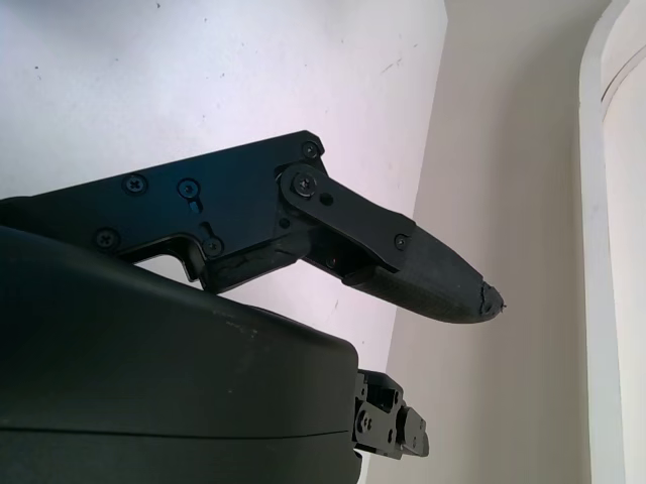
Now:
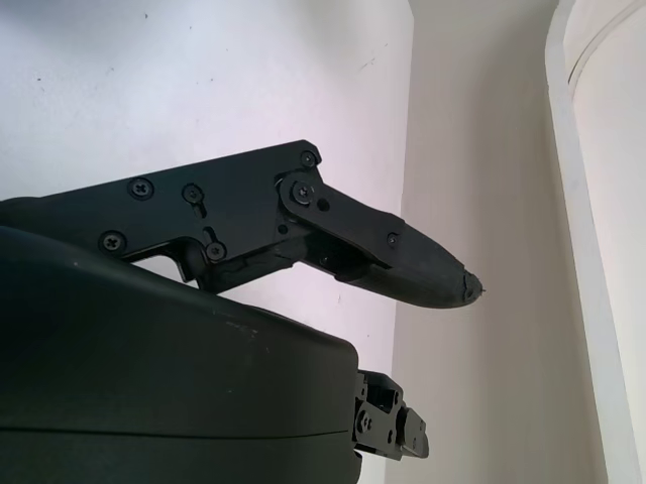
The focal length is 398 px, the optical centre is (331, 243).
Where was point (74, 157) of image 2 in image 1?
[68, 150]
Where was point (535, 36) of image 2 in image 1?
[572, 49]
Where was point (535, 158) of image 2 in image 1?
[557, 177]
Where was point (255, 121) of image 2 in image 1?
[266, 119]
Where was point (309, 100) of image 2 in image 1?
[326, 100]
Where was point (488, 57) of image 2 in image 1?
[520, 67]
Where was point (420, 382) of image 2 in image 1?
[412, 393]
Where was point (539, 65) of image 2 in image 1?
[573, 79]
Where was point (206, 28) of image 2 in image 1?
[222, 22]
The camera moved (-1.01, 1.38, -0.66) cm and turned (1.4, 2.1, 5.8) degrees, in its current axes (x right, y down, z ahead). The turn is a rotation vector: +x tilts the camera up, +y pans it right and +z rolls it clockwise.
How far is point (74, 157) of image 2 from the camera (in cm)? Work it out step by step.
Same point in image 1: (68, 150)
Lens distortion: small
With the camera's turn undone = (68, 150) rotated by (-1.4, -2.1, -5.8) degrees = (40, 186)
Disparity in x = 40 − 74 = -34 px
Pixels from centre = 40 − 331 = -291 px
Depth = (focal length × move right − pixels from centre × move ahead) / disparity = (398 × (-1.01) − (-291) × (-0.66)) / (-34) = (-401.98 − 192.06) / (-34) = -594.04 / (-34) = 17.5 cm
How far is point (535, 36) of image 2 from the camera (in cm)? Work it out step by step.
Same point in image 1: (572, 49)
Lens distortion: small
With the camera's turn undone = (572, 49) rotated by (-1.4, -2.1, -5.8) degrees = (530, 43)
Disparity in y = 43 − 36 = 7 px, too small to triangulate
Estimated depth ≈ 66.6 cm
